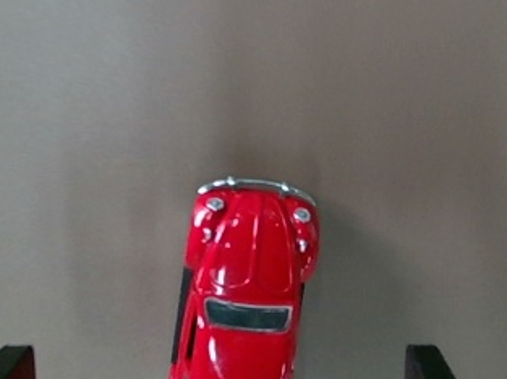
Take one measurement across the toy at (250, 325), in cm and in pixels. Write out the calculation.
Physical size ≈ 4.2 cm
Opposite edges: (177, 313), (297, 333)
Size in the image = √((297 − 177)² + (333 − 313)²) = 122 px
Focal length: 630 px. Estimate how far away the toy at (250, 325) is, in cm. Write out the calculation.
Distance = focal length × physical size / size in the image = 630 × 4.2 / 122 = 21.7 cm
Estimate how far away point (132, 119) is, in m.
0.229
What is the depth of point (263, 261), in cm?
20.2
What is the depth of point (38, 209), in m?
0.230
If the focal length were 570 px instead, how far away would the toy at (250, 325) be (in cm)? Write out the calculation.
Distance = focal length × physical size / size in the image = 570 × 4.2 / 122 = 19.6 cm
